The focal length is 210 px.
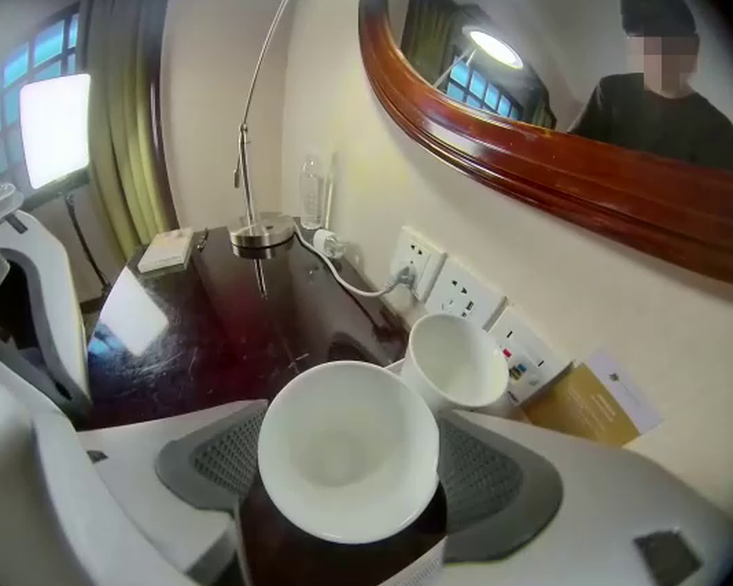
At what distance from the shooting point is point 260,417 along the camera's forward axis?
0.07 metres

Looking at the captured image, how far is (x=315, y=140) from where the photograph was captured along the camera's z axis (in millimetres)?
559

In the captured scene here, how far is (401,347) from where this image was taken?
1.034 ft

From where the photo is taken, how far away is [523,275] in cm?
18.6

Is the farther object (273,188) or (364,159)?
(273,188)

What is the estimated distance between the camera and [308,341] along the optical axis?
293 millimetres

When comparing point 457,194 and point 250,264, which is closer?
point 457,194

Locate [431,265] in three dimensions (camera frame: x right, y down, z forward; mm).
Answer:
(92, -39, 285)

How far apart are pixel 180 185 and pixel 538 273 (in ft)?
4.34

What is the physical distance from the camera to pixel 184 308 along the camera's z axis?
287 millimetres

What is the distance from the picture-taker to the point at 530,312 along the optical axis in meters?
0.18

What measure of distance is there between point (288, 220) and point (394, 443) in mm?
585

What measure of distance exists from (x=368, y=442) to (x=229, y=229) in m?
0.57

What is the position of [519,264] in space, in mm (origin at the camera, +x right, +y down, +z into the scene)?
(158, -30, 188)

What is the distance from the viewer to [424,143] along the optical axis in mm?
223

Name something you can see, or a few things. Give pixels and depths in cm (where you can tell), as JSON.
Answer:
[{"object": "mirror", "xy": [553, 172]}, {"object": "cup", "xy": [349, 446], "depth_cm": 9.1}, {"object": "dark table", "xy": [217, 335], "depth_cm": 26.5}]

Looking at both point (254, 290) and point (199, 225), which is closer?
point (254, 290)

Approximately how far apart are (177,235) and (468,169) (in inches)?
26.62
